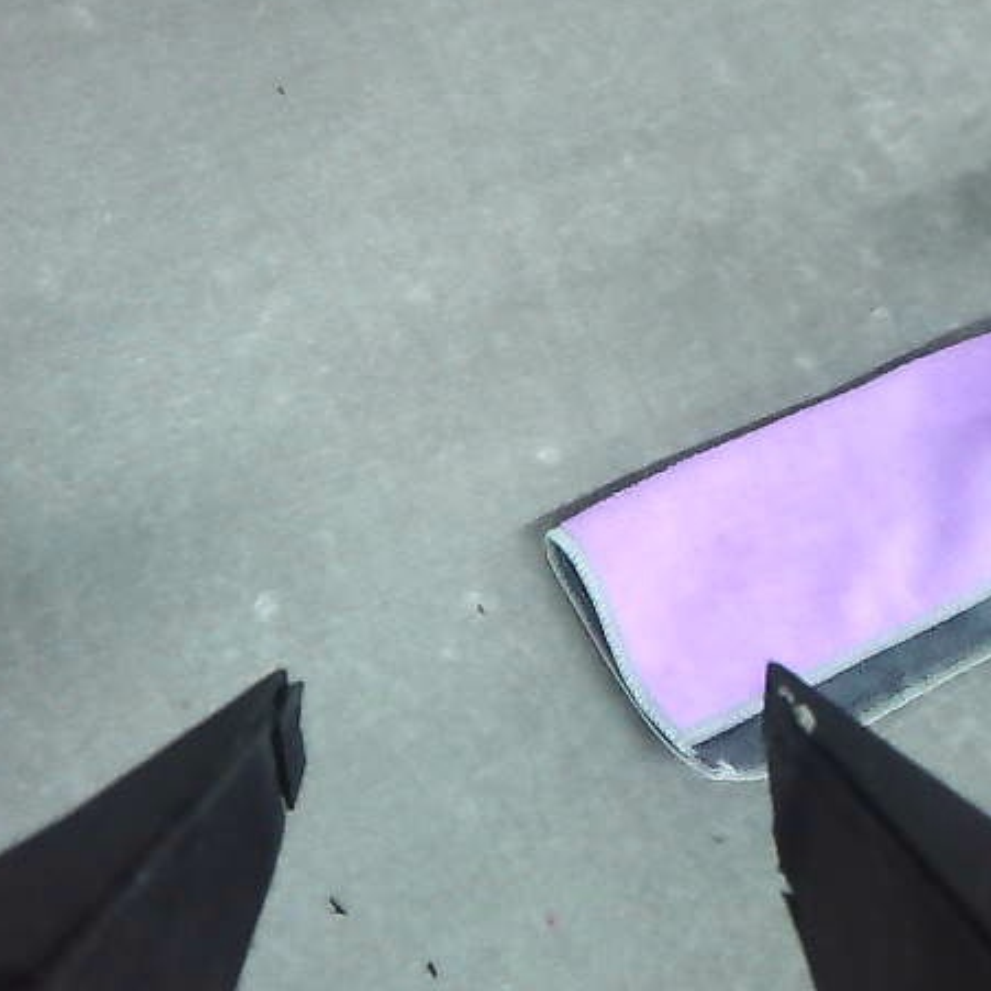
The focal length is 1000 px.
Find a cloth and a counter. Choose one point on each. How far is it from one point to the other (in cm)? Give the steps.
Cloth: at (853, 543), depth ≈ 41.3 cm
Counter: at (236, 266), depth ≈ 41.4 cm
Gap in the image plane ≈ 28.0 cm
Depth gap = 41.4 - 41.3 = 0.1 cm
Distance = sqrt(gap in the image plane^2 + depth gap^2) = sqrt(28.0^2 + 0.1^2) = 28.0 cm
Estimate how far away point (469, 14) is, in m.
0.477
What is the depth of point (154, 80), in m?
0.435
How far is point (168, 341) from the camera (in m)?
0.398
